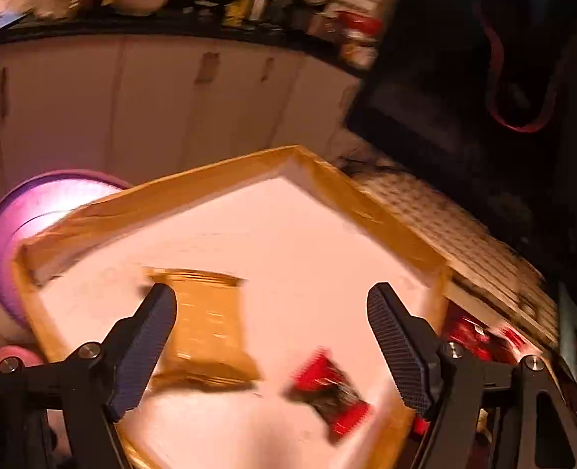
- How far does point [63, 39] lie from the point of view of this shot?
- 48.8 cm.
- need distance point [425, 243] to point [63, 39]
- 85.2 cm.
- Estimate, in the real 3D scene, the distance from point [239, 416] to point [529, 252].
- 50.5 cm.
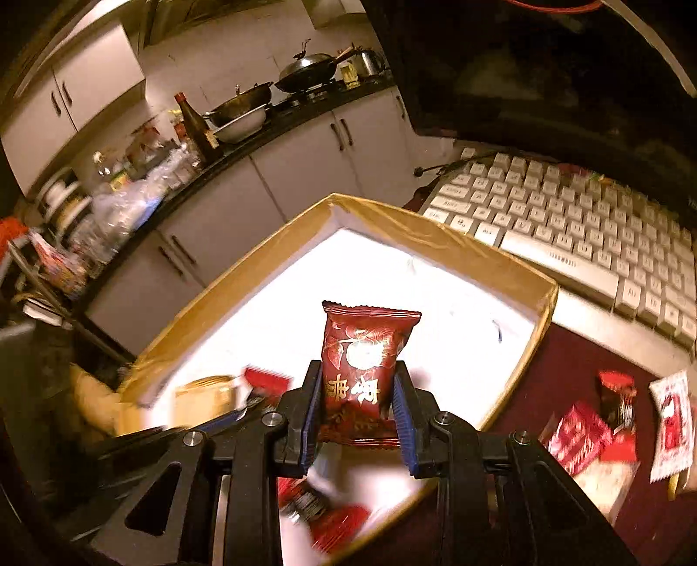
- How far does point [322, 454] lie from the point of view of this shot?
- 14.9 cm.
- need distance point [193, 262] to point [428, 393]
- 89.0 cm.
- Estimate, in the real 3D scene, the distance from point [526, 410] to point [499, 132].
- 26.9 cm.
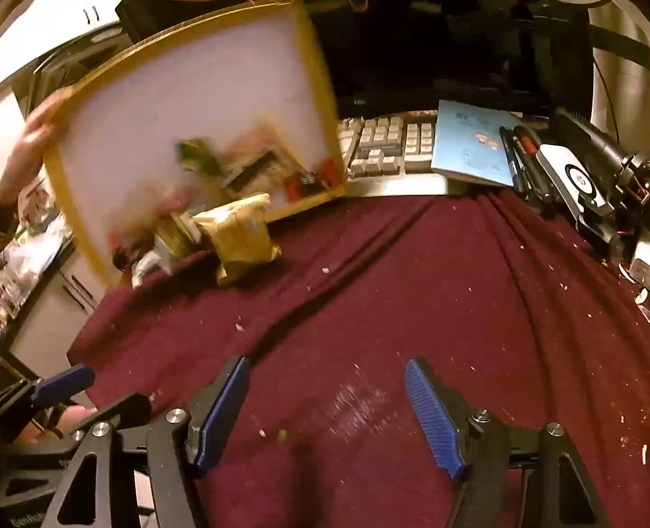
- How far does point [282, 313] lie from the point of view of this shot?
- 22.5 cm.
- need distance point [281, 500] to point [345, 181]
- 28.6 cm.
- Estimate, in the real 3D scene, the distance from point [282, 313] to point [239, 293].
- 6.2 cm.
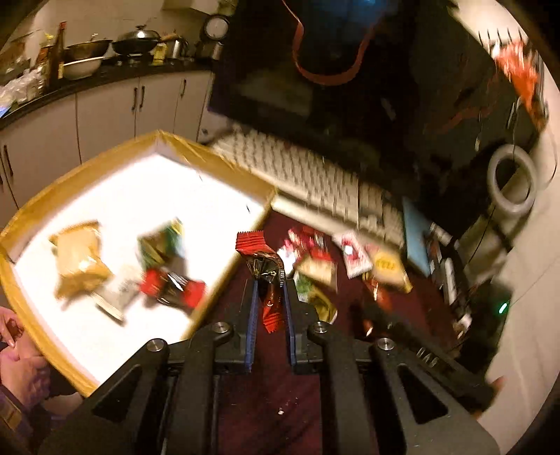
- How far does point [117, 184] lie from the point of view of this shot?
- 24.4 cm.
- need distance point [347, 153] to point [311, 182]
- 11.9 cm.
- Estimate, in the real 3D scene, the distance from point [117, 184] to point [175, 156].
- 11.1 cm.
